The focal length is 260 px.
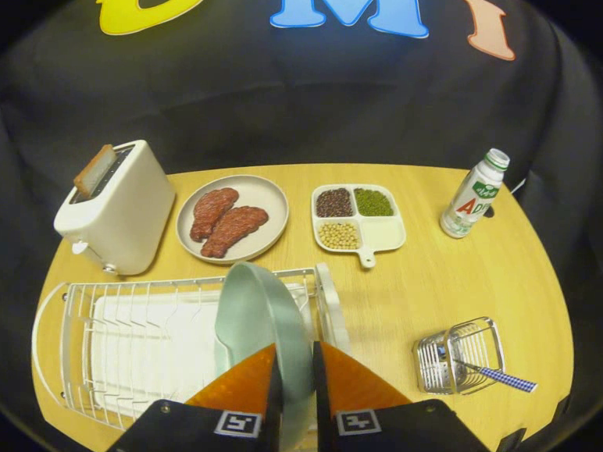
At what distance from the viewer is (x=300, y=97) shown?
0.500 metres

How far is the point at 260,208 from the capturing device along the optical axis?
0.441 m

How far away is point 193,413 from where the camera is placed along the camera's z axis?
2.17 inches

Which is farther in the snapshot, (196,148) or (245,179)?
(196,148)

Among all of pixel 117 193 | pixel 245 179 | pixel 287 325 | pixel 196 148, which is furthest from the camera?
pixel 196 148

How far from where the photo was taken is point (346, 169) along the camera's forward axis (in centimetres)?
54.0

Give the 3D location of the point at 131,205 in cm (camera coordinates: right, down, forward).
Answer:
(-26.0, -4.2, 33.1)

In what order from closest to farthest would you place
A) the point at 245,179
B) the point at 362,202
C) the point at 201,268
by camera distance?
the point at 201,268, the point at 362,202, the point at 245,179

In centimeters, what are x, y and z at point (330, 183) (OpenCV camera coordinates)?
(5.7, -10.0, 50.7)

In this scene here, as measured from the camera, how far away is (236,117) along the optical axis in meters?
0.523

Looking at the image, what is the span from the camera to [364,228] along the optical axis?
0.411 meters

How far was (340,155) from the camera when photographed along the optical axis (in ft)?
2.128

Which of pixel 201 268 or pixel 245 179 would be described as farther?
pixel 245 179

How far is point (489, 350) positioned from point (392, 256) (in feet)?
0.803

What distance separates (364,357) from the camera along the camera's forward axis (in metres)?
0.284

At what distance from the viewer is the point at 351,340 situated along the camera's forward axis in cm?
30.1

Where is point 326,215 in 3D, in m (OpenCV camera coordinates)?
(0.043, -0.022, 0.432)

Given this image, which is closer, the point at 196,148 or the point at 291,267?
the point at 291,267

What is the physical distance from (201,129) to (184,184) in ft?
0.515

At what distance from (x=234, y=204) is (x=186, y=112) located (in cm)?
28.9

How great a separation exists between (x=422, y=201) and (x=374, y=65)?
360 millimetres

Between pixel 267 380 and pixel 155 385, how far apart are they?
28.9 cm

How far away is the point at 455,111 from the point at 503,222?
0.349 metres
